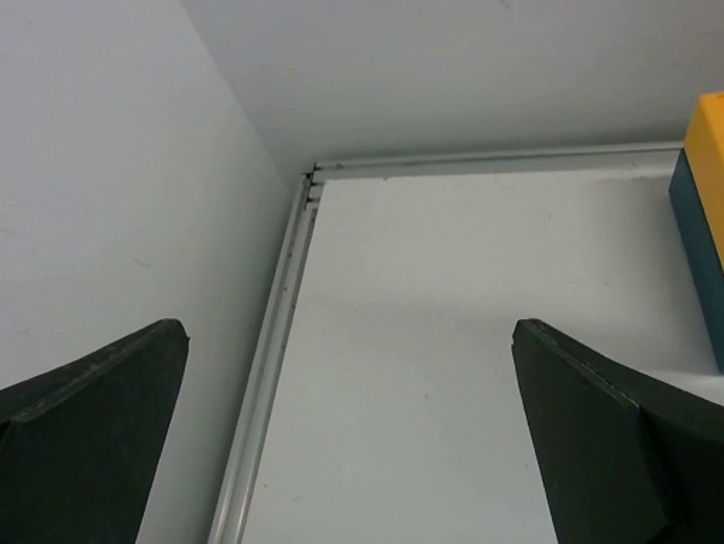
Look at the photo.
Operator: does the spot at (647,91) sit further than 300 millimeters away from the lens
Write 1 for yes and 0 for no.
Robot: 1
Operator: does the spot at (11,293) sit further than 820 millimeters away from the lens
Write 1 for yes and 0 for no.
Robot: 0
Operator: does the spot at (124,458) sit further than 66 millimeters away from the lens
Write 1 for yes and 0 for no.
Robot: 1
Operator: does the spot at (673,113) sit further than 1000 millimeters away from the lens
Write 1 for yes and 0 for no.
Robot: 0
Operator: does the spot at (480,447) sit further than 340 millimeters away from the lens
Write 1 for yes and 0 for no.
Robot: 1
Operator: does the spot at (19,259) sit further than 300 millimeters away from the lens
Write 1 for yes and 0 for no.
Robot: 1
